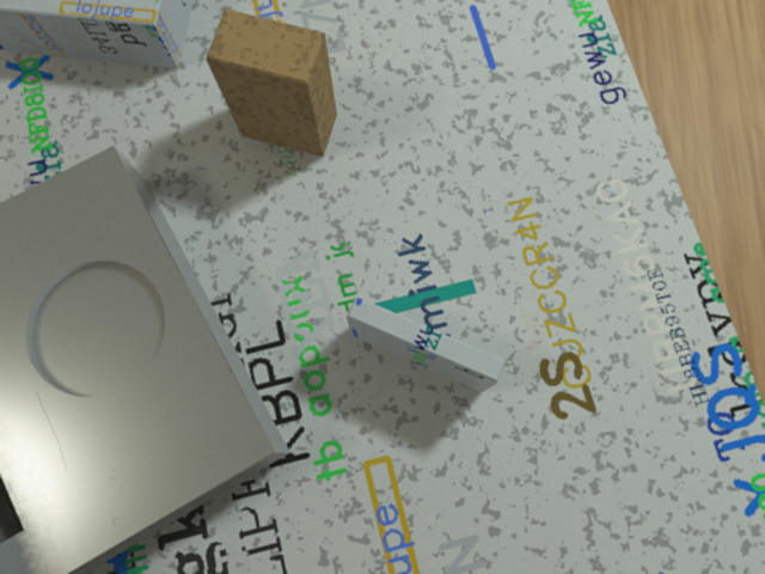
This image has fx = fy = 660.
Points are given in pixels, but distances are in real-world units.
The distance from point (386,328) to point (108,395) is 0.105 m.
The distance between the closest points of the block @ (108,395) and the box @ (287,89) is 0.048 m.
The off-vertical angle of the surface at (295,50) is 90 deg.
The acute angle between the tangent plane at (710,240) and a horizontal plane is 0 deg.
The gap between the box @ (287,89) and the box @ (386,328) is 0.077 m.
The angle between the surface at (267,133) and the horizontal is 90 deg.
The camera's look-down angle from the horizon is 76 deg.
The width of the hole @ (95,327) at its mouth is 0.052 m.
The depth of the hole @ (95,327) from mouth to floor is 0.004 m.
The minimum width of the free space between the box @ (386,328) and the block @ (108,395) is 0.046 m.
